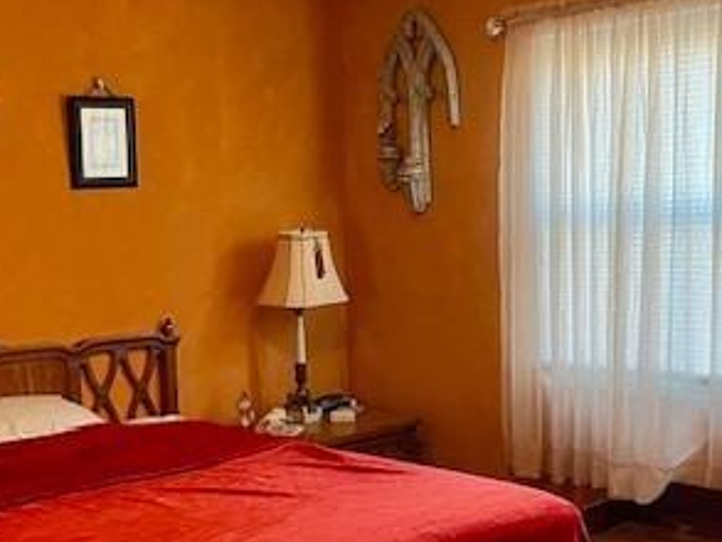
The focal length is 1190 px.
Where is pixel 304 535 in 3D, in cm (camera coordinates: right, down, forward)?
(-13, 59, 261)

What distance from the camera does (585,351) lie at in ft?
13.0

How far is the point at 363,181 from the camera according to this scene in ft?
15.7

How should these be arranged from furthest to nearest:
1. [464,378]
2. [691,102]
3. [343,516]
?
[464,378], [691,102], [343,516]

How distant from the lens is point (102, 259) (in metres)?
4.14

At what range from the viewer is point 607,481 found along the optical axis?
12.7 ft

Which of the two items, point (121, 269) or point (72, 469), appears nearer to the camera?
point (72, 469)

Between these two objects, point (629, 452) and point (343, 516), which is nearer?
point (343, 516)

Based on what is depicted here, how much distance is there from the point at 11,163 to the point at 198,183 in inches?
29.4

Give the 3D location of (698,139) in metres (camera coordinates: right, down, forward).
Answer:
(1.01, -0.39, 3.61)

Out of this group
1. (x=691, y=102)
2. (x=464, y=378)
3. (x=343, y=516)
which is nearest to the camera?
(x=343, y=516)

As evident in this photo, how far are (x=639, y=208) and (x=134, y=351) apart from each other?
1.81 metres

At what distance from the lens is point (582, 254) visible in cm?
395

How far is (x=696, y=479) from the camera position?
3.67m

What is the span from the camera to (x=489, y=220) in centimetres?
432

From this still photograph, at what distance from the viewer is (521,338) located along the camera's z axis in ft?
13.6

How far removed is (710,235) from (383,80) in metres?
1.54

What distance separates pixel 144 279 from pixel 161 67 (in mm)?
767

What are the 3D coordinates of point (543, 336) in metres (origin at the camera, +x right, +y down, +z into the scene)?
(0.63, 0.23, 4.08)

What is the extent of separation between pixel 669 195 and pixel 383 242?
137cm

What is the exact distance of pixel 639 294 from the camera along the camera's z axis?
3.78 m

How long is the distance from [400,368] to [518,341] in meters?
0.70
